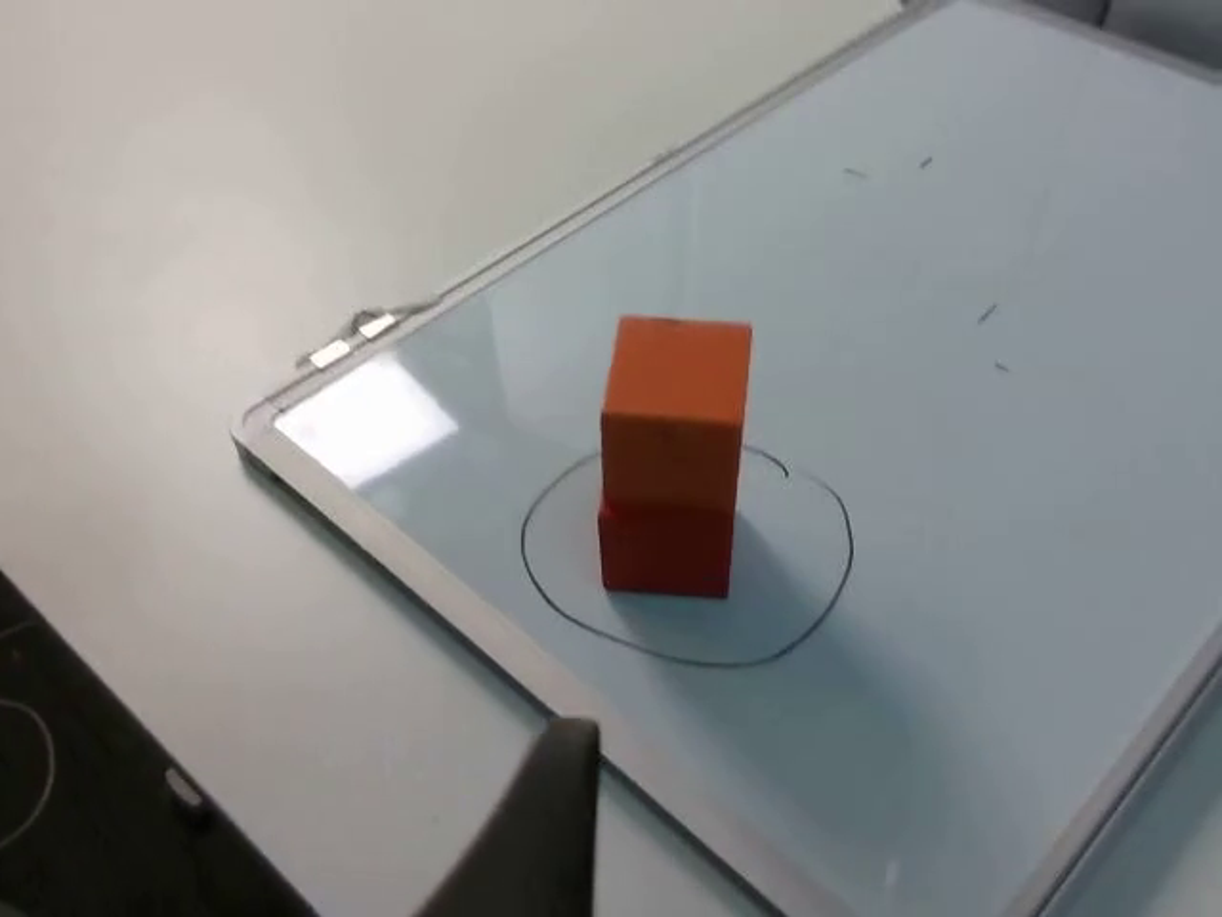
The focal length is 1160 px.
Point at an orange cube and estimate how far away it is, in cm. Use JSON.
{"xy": [676, 383], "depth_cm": 40.0}
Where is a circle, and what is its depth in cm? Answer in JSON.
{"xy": [791, 568], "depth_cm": 47.0}
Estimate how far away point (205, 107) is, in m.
0.731
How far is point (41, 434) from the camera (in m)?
0.540
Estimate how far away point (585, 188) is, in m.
0.669
